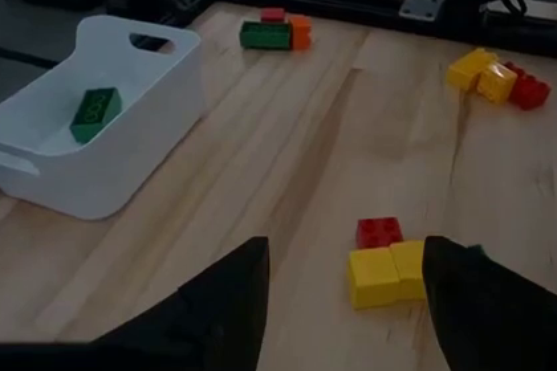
Input: Looking at this image, would you say the gripper sits to the right of the yellow block at <463, 70>? Return a boolean.
Output: False
Input: Is the green block at <101, 104> to the right of the red block at <378, 229> or to the left of it, in the image?
Output: Left.
Input: To move away from the yellow block at <463, 70>, should the gripper go up or down in the image?
Output: Down.
Input: For the yellow block at <463, 70> to reach the red block at <378, 229>, which depth direction relative to the camera is needed: farther or closer?
Output: Closer.
